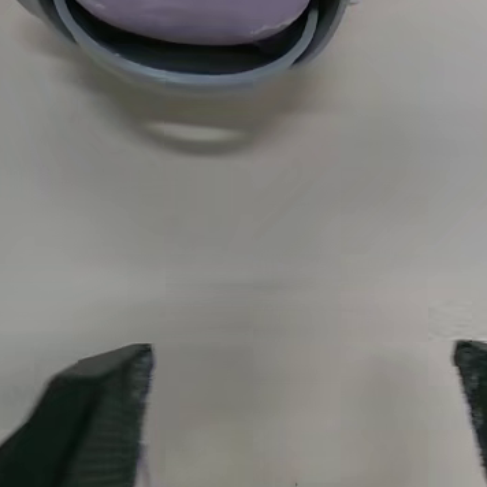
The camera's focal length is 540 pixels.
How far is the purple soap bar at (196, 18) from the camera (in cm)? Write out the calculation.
Actual size ≈ 3.9 cm
Edge pixels: (97, 18), (297, 18)
Size in the image = 297 - 97 = 200 px
Depth = focal length * actual size / size in the image = 540 * 3.9 / 200 = 10.5 cm
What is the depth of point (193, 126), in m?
0.146
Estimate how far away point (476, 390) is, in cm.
9.6
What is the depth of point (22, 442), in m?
0.064
